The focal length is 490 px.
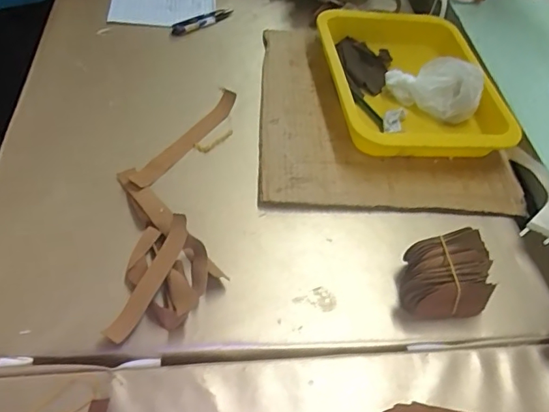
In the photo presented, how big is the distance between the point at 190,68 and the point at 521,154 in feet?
1.252

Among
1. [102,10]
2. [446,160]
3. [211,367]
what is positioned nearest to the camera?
[211,367]

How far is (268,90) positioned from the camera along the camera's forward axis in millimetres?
561

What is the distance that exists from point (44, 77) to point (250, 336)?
1.214 feet

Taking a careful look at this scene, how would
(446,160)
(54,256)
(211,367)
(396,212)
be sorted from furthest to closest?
(446,160) → (396,212) → (54,256) → (211,367)

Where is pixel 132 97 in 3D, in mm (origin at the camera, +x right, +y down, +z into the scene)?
(-158, -121, 546)

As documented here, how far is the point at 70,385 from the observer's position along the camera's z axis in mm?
349

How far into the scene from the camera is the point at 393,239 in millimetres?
470

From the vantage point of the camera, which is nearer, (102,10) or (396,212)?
(396,212)

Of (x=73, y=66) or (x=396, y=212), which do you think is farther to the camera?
(x=73, y=66)

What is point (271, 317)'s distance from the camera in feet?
1.326

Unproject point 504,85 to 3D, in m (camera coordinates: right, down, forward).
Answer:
(0.404, -0.211, 0.860)

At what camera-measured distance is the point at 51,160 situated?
0.477m

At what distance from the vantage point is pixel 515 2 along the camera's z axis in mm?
772

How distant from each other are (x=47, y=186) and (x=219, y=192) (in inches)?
6.33

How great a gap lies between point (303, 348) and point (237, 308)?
6.3cm

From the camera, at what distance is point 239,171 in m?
0.487

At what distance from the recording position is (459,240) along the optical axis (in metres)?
0.413

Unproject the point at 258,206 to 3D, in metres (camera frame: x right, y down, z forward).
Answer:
(-0.015, 0.000, 0.467)

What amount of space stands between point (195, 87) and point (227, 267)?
0.750 ft

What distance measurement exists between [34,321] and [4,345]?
0.025 m

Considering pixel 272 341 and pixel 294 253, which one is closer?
pixel 272 341

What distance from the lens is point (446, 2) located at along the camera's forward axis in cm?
69.6
